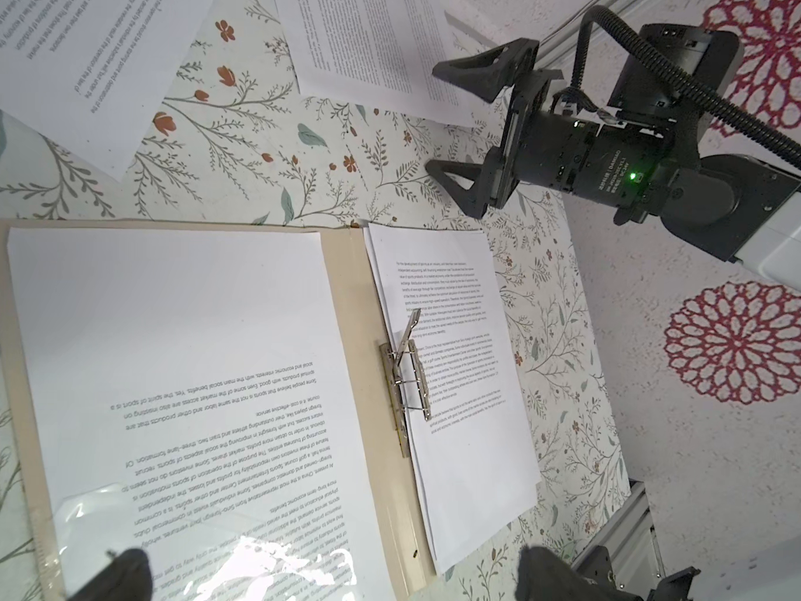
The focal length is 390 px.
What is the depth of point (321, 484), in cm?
30.4
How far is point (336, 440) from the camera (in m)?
0.318
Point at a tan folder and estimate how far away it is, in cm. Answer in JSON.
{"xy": [341, 241], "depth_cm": 35.6}
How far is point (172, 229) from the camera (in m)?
0.269
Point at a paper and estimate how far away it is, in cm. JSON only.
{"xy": [368, 49], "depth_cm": 43.2}
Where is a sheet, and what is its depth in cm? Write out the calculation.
Position in the image: (193, 401)
Opposite edges: (46, 479), (358, 424)
Apparent size = √((358 - 46)² + (479 - 424)²) = 317 px
Physical size ≈ 20.9 cm
Depth = focal length · physical size / apparent size = 390 · 20.9 / 317 = 25.7 cm
